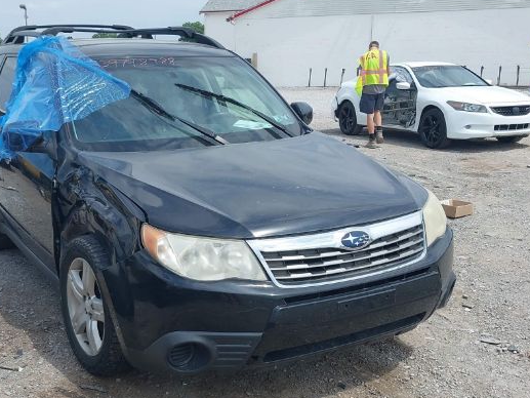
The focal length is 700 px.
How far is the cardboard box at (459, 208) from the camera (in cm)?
734.0
